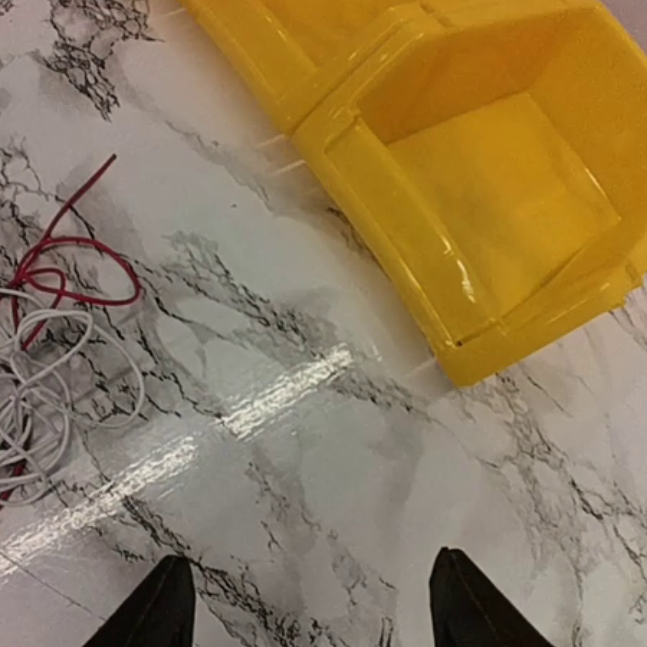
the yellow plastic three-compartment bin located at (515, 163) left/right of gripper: Right.
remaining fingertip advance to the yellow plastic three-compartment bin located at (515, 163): 19.3 centimeters.
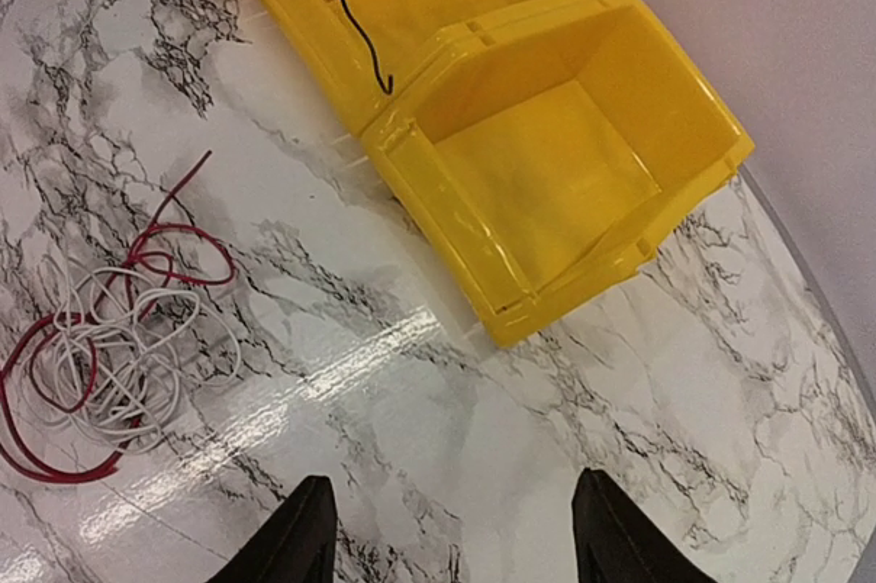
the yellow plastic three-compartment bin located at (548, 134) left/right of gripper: Right.
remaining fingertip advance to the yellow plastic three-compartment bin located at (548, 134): 23.6 centimeters.
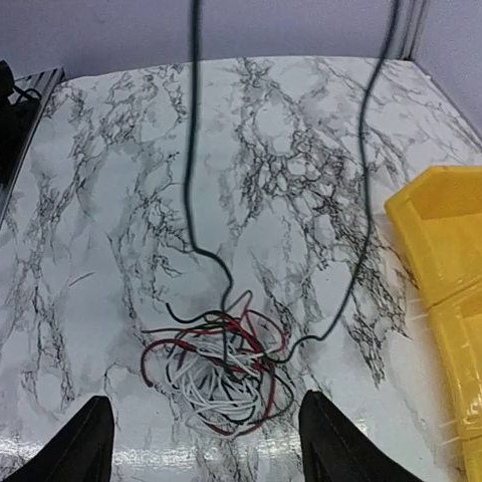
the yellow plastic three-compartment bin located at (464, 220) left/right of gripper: Right.
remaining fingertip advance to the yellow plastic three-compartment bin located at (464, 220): 24.5 centimeters.
